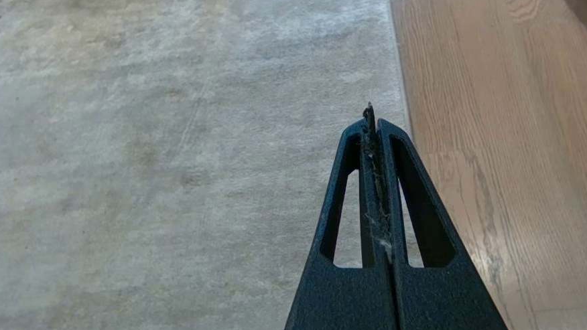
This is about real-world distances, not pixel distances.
**What's the spatial distance between the spot at pixel 148,1 and the spot at pixel 303,179?**
Estimated: 74.5 cm.

**Does the spot at pixel 148,1 lie beyond 60 cm of the camera? Reply YES or NO.**
YES.

**what depth is the spot at pixel 100,53 at**
Depth: 114.5 cm.

**Depth to the spot at pixel 527,75, please.**
85.1 cm or so.

**Tell which is farther away: the spot at pixel 468,114 or the spot at pixel 7,68.**
I think the spot at pixel 7,68.

**What is the depth value of the spot at pixel 303,179?**
82.9 cm.

**Now find how far the spot at pixel 7,68 is from the spot at pixel 527,75.**
They're about 126.8 cm apart.

**What depth does the camera see the spot at pixel 393,69 at?**
92.3 cm or so.

